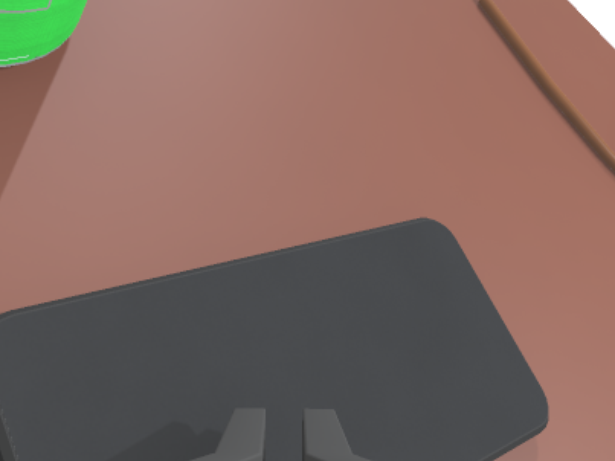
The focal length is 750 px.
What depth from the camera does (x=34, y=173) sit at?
17.4cm

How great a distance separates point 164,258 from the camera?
181 mm

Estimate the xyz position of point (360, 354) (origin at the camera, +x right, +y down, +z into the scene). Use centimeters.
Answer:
(1.3, 3.1, 18.6)

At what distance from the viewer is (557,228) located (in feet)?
0.904

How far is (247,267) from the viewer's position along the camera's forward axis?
0.182 meters

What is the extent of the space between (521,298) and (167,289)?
12.7 centimetres

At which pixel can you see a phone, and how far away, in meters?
[270, 347], 0.173 meters

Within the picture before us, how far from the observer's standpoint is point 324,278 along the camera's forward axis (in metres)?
0.193

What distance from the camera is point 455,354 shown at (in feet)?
0.667

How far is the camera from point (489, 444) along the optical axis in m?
0.193

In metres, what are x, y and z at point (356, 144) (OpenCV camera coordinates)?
(0.016, -0.028, 0.241)

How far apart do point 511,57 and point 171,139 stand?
183mm

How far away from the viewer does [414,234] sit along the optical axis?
0.721ft
